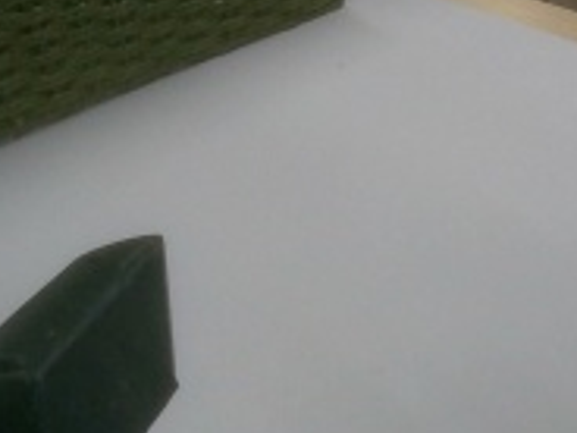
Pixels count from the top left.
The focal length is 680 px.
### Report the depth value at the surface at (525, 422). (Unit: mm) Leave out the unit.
228

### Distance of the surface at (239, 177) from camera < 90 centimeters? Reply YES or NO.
YES

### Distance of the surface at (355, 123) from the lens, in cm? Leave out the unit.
38.9

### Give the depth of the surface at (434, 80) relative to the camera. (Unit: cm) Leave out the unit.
42.3

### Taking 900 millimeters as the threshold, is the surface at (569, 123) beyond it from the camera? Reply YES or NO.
NO

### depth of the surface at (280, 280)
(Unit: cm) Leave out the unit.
29.5

